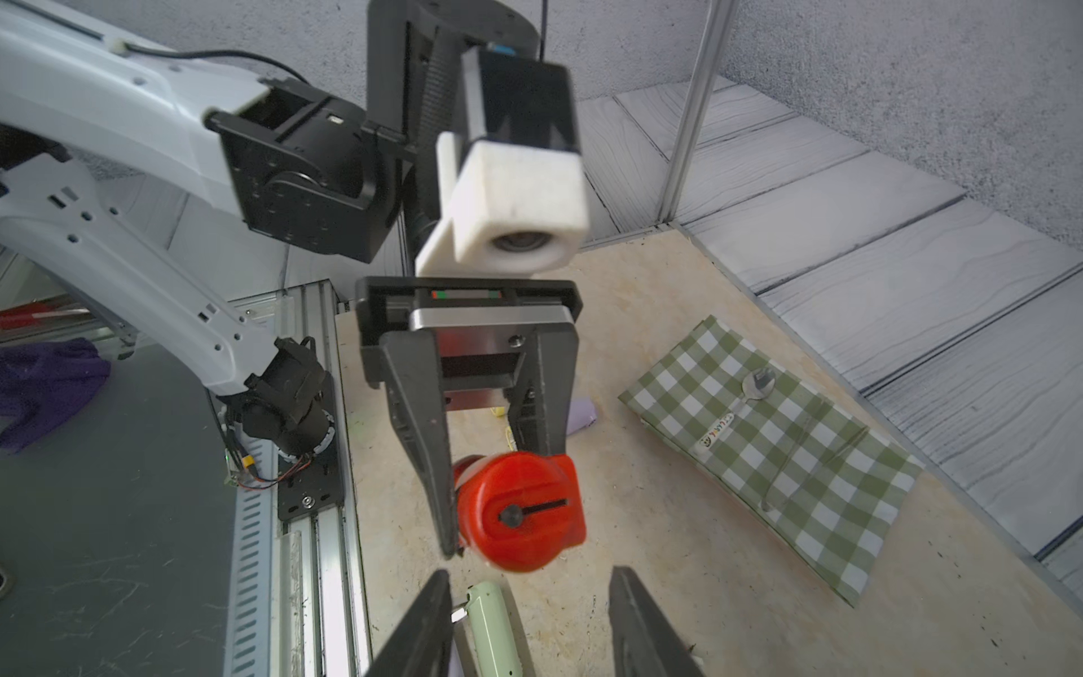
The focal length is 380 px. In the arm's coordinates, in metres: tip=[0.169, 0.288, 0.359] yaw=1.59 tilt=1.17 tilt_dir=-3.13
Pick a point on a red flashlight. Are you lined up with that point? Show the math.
Red flashlight: pixel (518, 510)
Spot straight below the gripper: (531, 671)
Offset right in the image ≈ -0.006 m
Offset up in the image ≈ 0.019 m
Image right, in the arm's axes = (cos(yaw), sin(yaw)) = (cos(1.59), sin(1.59)) = (-0.019, 1.000)
Image up, in the arm's axes = (-sin(yaw), cos(yaw)) = (-1.000, -0.019)
Move = offset right × image right + offset up × image up = -0.006 × (-0.019, 1.000) + 0.019 × (-1.000, -0.019) = (-0.019, -0.006) m
Goal = tip + move = (0.169, 0.288) + (-0.019, -0.006) = (0.150, 0.282) m
Distance to move = √((-0.019)² + (-0.006)²) = 0.01992 m
Lined up (within 0.02 m)? 0.01992 < 0.02, so yes
